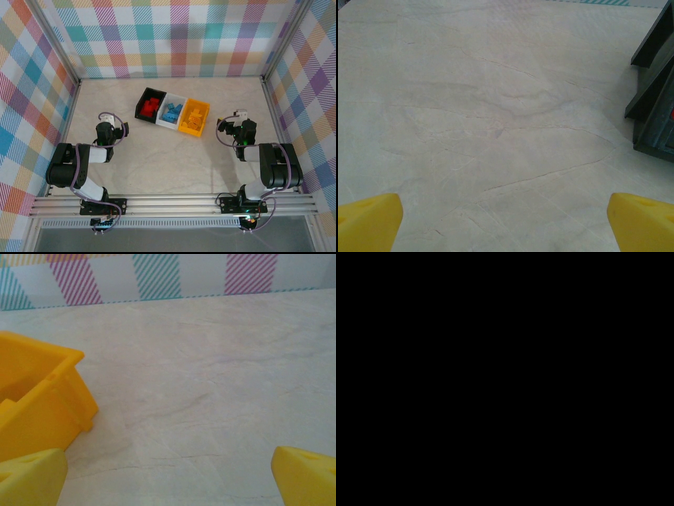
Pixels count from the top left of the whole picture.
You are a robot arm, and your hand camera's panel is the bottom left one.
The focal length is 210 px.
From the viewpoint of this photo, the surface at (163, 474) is 17.4 centimeters away.
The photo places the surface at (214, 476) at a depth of 16.8 centimeters.
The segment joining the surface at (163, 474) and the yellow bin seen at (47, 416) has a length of 10.6 centimeters.
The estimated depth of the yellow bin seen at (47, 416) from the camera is 16.3 centimeters.
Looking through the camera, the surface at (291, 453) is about 8.0 centimeters away.
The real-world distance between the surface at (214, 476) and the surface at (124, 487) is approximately 7.4 centimeters.
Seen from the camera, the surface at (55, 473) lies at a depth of 8.4 centimeters.
